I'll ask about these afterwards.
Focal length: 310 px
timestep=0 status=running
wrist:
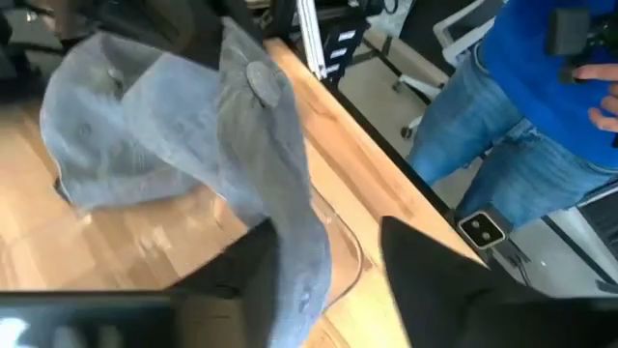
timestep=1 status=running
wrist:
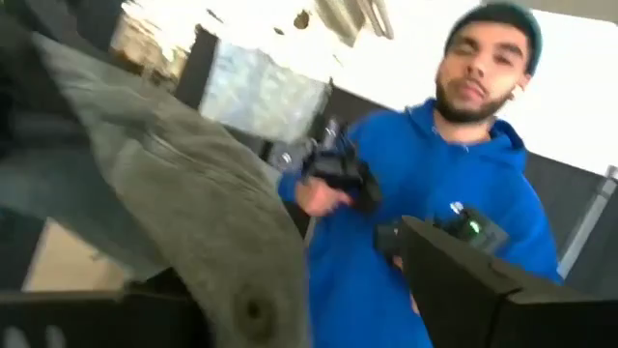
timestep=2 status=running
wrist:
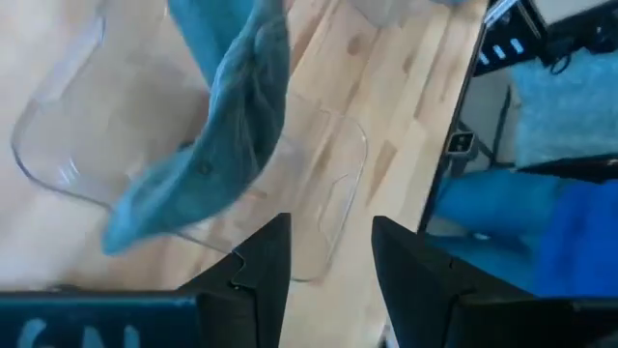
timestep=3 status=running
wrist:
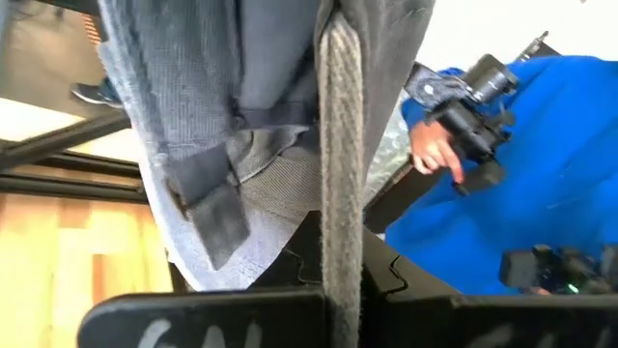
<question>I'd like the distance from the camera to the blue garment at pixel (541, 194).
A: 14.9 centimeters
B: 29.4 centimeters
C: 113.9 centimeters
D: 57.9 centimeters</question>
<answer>D</answer>
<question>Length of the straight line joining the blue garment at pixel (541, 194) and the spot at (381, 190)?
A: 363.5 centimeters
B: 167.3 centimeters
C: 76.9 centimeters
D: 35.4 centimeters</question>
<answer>B</answer>
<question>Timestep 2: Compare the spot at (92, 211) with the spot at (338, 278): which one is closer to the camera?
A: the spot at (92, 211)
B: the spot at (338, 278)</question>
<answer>A</answer>
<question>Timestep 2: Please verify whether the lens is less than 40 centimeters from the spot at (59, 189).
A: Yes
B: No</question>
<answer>A</answer>
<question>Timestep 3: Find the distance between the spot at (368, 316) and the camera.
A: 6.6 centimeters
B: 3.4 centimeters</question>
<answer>A</answer>
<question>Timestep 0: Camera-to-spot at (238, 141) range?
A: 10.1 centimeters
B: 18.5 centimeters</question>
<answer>A</answer>
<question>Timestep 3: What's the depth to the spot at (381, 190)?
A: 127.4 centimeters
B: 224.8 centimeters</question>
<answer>B</answer>
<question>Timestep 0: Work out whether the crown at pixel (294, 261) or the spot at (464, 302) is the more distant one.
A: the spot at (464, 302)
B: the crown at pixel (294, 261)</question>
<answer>B</answer>
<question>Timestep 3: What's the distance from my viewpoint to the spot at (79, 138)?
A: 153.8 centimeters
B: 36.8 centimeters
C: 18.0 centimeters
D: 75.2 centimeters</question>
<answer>B</answer>
